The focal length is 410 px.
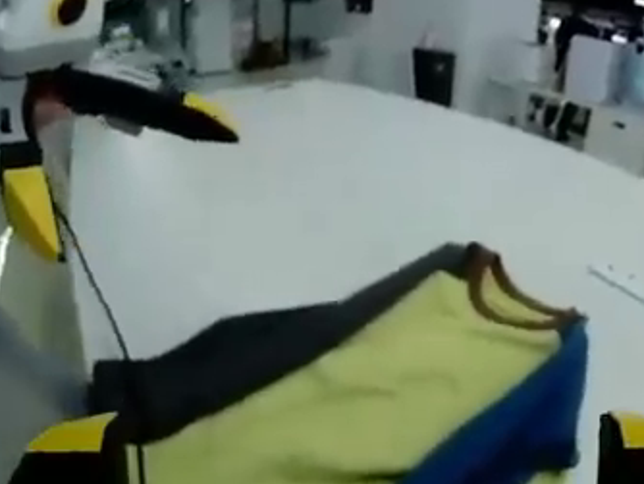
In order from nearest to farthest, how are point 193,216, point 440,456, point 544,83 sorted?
1. point 440,456
2. point 193,216
3. point 544,83

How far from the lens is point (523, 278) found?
455 mm

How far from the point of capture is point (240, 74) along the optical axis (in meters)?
7.021

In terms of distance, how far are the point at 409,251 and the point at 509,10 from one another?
301.7cm

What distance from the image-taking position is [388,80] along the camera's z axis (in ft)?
10.485

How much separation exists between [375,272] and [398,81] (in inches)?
118.43

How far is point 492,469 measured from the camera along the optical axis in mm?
222

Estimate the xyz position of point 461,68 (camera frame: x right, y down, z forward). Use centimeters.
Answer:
(97.4, -124.6, 261.0)

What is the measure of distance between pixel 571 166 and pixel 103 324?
0.993 m

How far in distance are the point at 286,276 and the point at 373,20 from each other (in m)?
3.334

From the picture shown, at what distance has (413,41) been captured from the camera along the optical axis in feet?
9.336

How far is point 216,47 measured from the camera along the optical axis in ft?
21.731

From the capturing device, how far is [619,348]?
13.21 inches

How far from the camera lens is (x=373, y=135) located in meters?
0.998

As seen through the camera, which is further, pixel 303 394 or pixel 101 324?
pixel 101 324

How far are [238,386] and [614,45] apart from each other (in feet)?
8.482

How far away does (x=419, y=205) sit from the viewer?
0.638 meters

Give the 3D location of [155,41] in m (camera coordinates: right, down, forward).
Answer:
(-2.914, -3.383, 5.980)

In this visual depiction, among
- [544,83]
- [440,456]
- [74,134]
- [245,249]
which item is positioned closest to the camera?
[440,456]

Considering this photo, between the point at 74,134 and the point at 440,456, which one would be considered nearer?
the point at 440,456

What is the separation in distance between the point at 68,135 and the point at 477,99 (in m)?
2.659

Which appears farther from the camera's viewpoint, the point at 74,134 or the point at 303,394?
the point at 74,134

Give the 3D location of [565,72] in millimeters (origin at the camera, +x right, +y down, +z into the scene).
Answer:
(1489, -1067, 2053)
